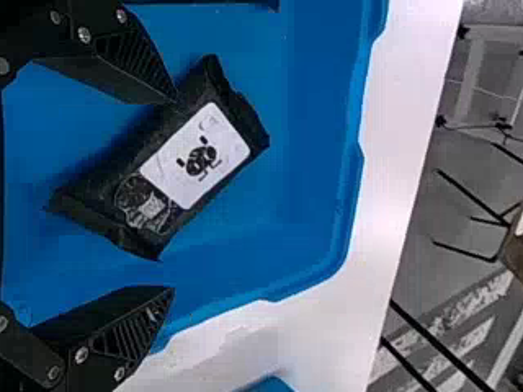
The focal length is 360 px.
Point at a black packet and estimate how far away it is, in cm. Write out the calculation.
Position in the image: (133, 200)
Edges: (99, 232), (244, 100)
Size in the image = √((244 − 99)² + (232 − 100)²) = 196 px
True size ≈ 12.8 cm
Depth = focal length × true size / size in the image = 360 × 12.8 / 196 = 23.5 cm
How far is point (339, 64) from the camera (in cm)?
24.9
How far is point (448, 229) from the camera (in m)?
2.305
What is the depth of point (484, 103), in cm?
189.5
